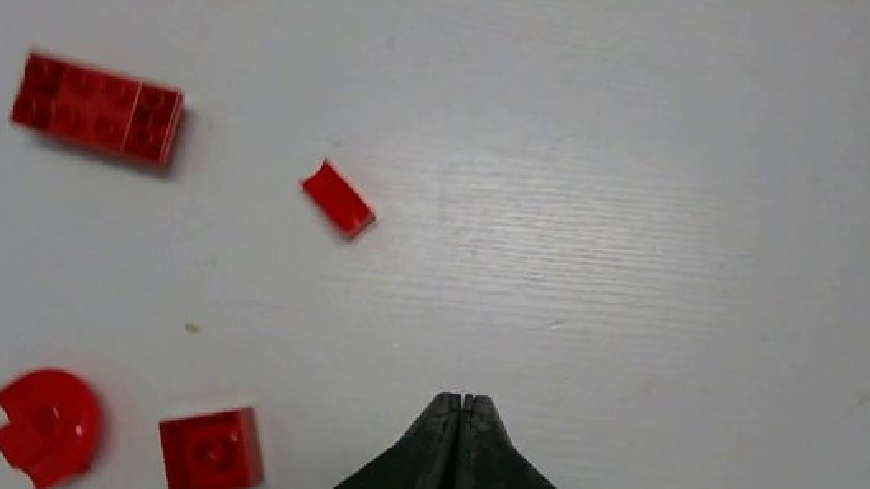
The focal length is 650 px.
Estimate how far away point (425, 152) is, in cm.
28.4
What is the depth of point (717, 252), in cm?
28.8
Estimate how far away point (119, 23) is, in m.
0.280
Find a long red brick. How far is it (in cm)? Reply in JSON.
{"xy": [99, 106], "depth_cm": 26.0}
